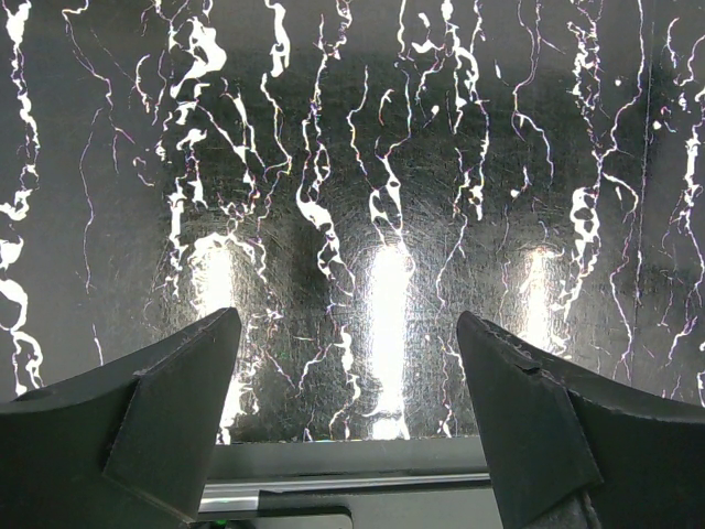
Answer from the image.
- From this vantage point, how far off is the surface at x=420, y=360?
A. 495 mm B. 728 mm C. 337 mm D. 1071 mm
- C
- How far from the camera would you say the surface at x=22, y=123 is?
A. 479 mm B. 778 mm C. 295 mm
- C
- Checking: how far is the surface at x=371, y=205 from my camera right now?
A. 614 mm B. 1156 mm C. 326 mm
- C
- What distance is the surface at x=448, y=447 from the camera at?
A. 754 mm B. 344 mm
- B
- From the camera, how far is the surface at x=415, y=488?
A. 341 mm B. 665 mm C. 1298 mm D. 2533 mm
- A
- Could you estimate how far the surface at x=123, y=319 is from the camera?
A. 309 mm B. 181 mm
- A
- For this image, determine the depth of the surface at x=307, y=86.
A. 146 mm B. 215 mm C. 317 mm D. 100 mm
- C
